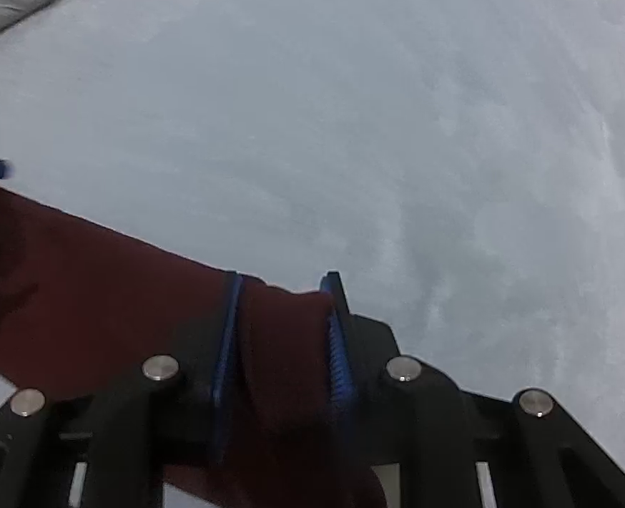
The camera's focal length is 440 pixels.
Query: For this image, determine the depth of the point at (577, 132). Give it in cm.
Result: 25.9 cm
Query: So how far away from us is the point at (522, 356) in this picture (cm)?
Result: 20.1 cm
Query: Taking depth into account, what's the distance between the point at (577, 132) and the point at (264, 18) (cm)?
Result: 34.4 cm
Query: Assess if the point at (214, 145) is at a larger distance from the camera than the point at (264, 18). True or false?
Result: false
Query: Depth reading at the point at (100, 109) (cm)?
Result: 40.8 cm
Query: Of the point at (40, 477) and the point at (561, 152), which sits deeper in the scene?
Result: the point at (561, 152)
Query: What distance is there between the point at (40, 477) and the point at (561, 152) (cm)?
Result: 30.7 cm
